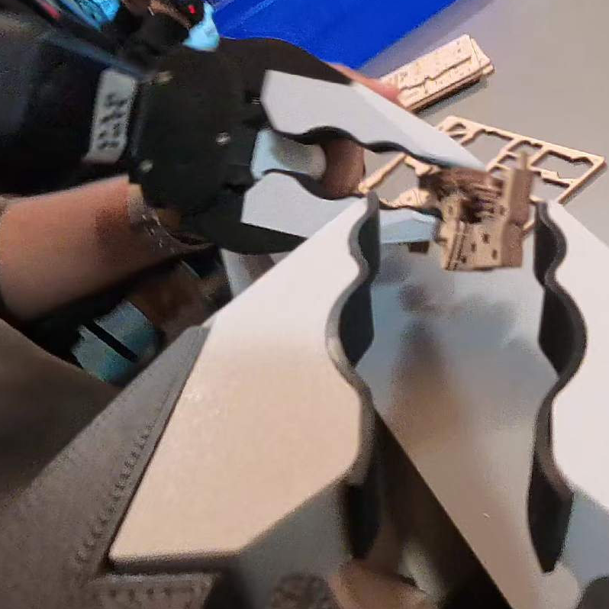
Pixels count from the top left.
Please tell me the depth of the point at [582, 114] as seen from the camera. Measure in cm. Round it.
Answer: around 34 centimetres
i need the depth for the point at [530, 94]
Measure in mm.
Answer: around 396 millimetres
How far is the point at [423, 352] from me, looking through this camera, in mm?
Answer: around 282 millimetres
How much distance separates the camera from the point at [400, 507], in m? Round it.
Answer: around 0.24 metres
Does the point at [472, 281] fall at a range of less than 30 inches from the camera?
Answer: yes
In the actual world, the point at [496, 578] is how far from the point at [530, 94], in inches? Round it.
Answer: around 13 inches
